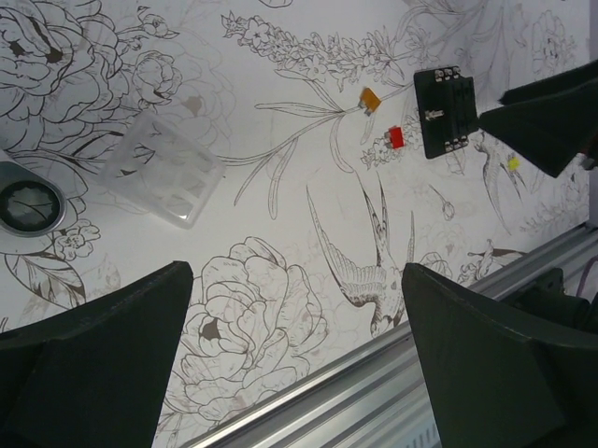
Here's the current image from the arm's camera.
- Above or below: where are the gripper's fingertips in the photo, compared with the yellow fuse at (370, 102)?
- The gripper's fingertips appear below the yellow fuse at (370, 102) in the photo.
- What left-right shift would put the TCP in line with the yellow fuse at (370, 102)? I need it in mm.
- 69mm to the right, approximately.
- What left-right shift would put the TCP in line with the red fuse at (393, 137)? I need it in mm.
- 95mm to the right, approximately.
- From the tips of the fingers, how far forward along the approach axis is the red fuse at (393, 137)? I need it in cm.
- About 20.0cm along the axis.
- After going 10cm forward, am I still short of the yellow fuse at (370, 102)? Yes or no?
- yes
